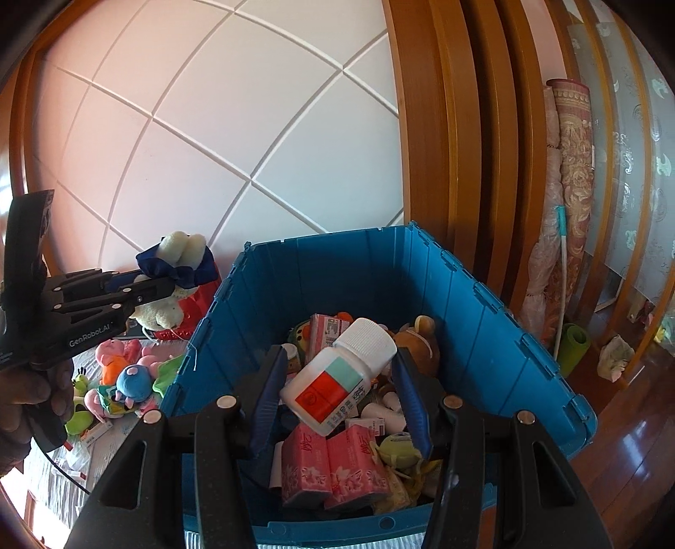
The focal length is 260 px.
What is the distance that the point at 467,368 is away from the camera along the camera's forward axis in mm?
351

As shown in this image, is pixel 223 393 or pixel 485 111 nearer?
pixel 223 393

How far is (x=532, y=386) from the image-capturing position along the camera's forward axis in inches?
8.20

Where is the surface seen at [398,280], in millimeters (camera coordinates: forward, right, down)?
(656, 156, -15)

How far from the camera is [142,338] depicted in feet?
2.516

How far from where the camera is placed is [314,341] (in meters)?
0.546

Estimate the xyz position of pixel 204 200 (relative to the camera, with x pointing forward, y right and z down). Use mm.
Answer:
(698, -408, -264)

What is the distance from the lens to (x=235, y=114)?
0.583 m

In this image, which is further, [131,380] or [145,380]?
[145,380]

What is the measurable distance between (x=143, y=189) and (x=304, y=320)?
0.692 m

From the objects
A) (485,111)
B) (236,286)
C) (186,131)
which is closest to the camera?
(236,286)

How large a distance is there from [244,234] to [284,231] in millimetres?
126

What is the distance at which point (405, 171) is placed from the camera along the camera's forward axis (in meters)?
0.639

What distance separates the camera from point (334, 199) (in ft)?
2.446

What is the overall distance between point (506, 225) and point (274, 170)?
72.0cm

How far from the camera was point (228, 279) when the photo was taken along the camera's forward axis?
1.396 ft

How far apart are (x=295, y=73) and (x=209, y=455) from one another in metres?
0.814

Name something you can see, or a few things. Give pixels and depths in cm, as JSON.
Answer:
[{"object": "bottle", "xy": [338, 376], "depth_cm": 9.9}]
